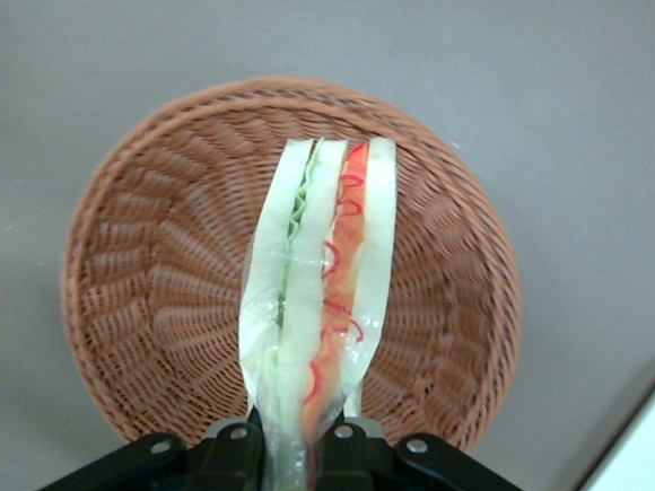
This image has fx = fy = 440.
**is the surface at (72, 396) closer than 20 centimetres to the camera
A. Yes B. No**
B

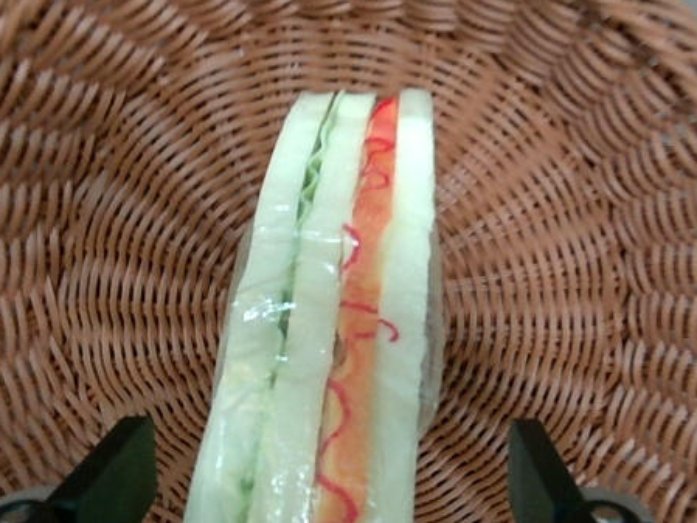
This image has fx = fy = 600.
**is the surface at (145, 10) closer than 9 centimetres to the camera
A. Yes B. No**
B

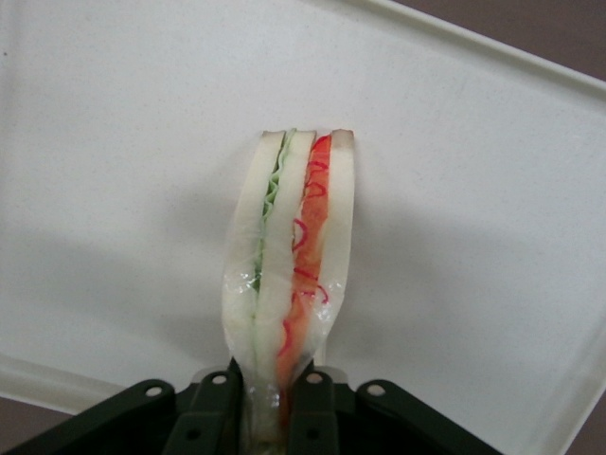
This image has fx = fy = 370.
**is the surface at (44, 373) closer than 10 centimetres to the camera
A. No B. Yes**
A

